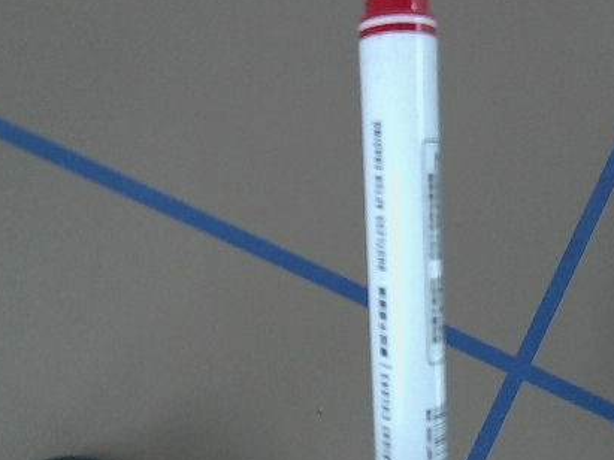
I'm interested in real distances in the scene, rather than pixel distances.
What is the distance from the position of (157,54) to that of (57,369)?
174mm

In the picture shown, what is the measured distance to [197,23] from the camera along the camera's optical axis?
1.236ft

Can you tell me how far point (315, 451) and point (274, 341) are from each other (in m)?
0.066

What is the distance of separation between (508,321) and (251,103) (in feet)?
0.614

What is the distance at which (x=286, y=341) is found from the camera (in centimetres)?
37.9

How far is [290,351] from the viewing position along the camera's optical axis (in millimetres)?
379

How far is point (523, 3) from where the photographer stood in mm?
385

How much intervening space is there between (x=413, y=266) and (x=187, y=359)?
0.879ft

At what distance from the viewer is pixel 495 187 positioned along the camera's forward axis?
38.4cm

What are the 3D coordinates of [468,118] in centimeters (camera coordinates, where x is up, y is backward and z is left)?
(6.2, -38.3, -9.0)

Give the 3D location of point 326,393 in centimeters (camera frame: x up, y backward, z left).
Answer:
(-9.0, -38.0, -1.1)

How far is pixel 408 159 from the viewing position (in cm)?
12.8

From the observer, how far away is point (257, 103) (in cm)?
37.8

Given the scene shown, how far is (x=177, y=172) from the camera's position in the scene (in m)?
0.376

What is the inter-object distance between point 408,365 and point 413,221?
28 millimetres

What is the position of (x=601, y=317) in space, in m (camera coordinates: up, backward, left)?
(-0.050, -0.387, -0.170)

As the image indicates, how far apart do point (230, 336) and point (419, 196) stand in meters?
0.264

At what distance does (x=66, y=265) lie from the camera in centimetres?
37.3
